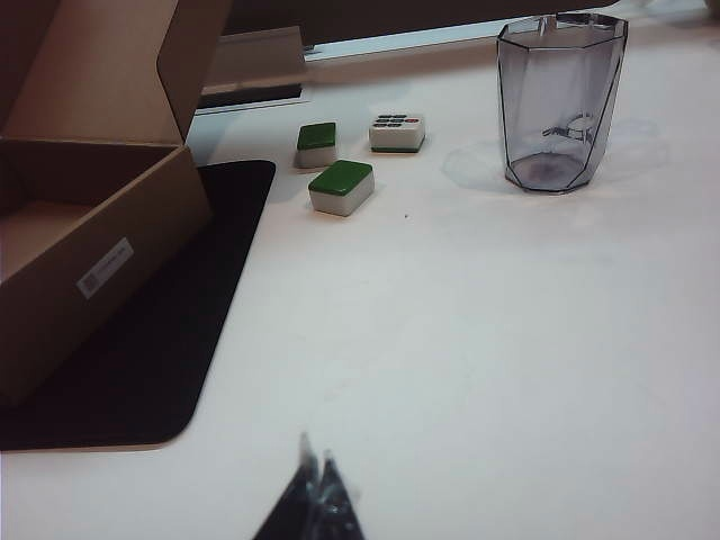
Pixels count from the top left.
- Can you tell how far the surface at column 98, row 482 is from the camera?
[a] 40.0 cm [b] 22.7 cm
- [b]
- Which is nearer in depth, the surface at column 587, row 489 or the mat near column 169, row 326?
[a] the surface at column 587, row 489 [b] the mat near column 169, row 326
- [a]
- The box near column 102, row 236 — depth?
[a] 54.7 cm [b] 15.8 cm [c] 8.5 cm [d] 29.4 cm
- [d]
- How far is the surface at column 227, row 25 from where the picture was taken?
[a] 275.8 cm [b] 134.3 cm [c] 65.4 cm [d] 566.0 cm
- [c]
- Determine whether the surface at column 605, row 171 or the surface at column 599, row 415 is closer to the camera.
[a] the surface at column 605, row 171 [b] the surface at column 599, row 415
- [b]
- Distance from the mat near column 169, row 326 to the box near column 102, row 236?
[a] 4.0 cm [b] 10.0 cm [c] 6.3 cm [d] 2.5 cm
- [c]
